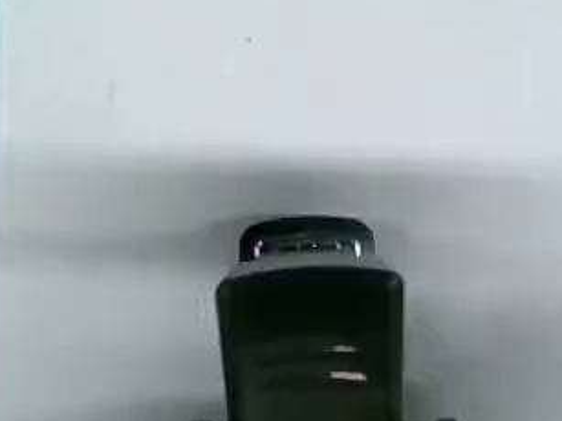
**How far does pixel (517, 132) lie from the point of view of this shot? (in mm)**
Close to 205 millimeters.

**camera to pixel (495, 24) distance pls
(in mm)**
About 202 millimeters.

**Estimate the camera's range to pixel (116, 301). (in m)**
Its depth is about 0.215 meters.

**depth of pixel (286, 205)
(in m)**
0.209 meters.

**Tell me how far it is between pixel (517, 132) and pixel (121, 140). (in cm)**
Roughly 11.5 centimeters in a straight line.

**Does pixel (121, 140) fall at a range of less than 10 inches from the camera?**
yes

